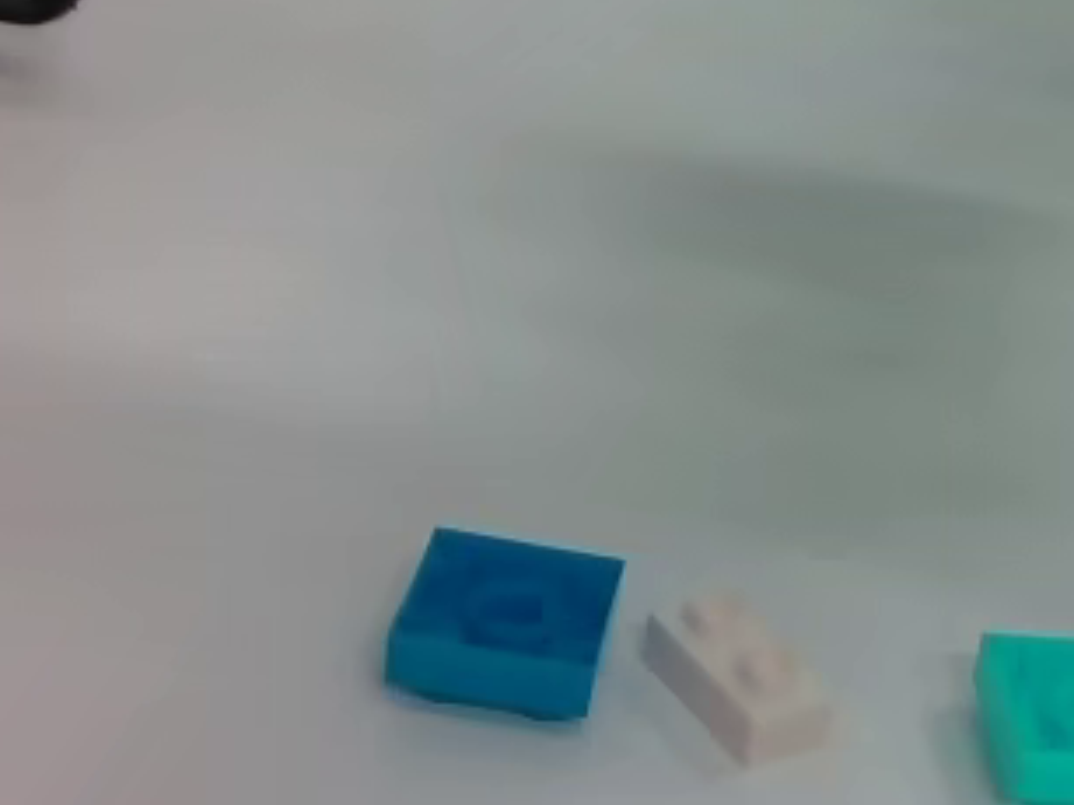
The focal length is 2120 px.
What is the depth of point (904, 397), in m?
0.44
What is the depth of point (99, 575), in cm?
33.9
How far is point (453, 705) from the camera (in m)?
0.33
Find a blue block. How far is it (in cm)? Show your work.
Pixel: (502, 617)
Edges: (398, 608), (602, 643)
Span in pixels = √((602 − 398)² + (643 − 608)²) = 207 px
Actual span ≈ 3.1 cm
Depth = focal length × actual span / span in pixels = 2120 × 3.1 / 207 = 31.7 cm
